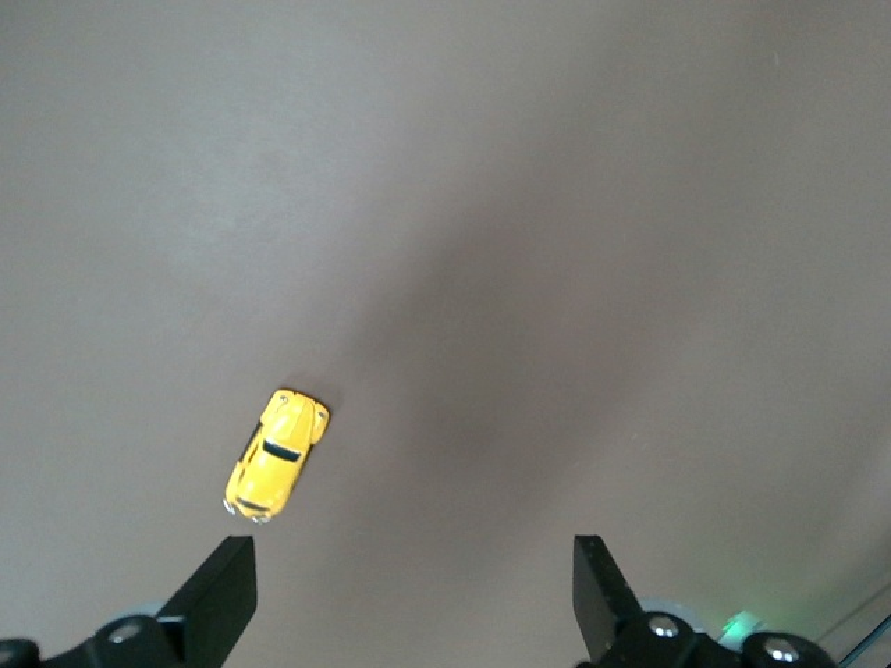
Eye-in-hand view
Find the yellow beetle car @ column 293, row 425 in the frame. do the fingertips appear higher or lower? Lower.
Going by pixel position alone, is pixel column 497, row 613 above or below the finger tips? Below.
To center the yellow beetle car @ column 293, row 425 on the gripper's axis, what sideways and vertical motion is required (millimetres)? Left: 110mm, down: 25mm.
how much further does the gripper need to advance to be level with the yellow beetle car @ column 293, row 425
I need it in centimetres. About 24.8cm.
